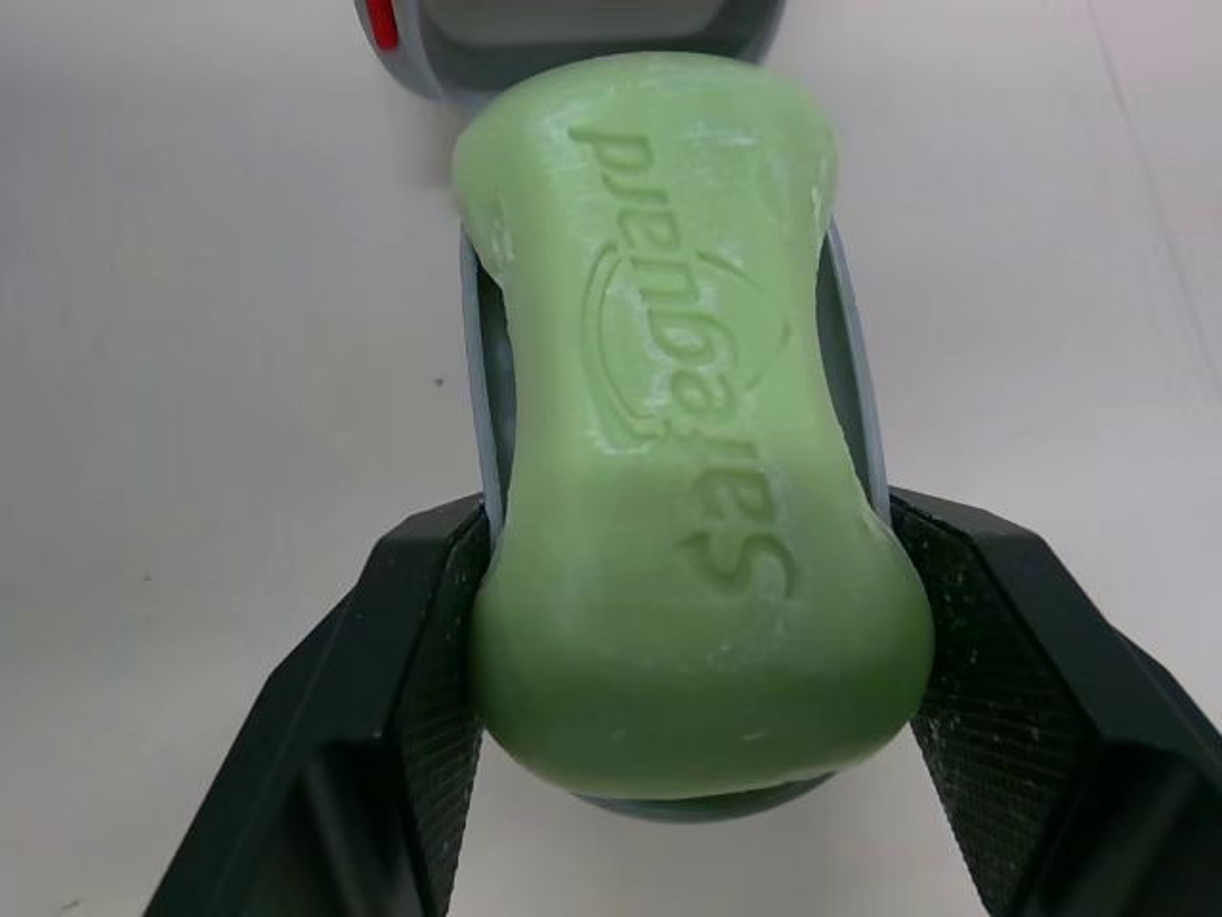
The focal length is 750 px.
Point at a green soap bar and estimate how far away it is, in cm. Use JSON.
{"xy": [701, 625], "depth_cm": 7.0}
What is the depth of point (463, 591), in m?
0.077
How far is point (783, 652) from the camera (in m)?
0.070
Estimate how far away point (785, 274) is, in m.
0.084
